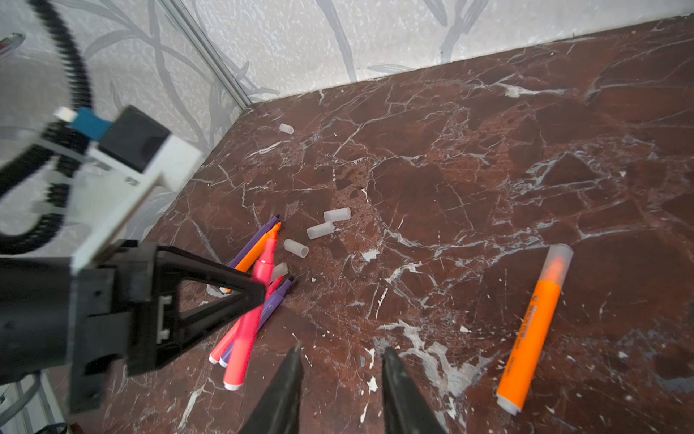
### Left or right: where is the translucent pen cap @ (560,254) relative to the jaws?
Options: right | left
right

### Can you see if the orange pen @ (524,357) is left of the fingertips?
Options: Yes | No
No

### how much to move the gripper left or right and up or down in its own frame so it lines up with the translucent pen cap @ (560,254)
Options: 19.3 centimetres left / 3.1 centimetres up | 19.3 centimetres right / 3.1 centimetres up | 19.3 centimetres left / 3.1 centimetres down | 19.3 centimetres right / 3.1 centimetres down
19.3 centimetres right / 3.1 centimetres down

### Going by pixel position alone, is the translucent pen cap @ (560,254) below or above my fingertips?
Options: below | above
above

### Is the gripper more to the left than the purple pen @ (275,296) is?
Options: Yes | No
No

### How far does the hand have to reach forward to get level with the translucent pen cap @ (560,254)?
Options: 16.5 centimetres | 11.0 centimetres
11.0 centimetres

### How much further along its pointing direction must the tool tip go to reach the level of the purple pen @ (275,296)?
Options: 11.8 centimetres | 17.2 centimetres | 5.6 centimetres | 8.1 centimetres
17.2 centimetres

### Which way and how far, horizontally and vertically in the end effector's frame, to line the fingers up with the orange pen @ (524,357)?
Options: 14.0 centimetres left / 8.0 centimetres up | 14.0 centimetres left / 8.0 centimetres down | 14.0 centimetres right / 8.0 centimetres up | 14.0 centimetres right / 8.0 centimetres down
14.0 centimetres right / 8.0 centimetres down

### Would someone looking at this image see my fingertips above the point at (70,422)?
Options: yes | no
yes

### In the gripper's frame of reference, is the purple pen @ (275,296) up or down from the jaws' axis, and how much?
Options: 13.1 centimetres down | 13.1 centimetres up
13.1 centimetres down

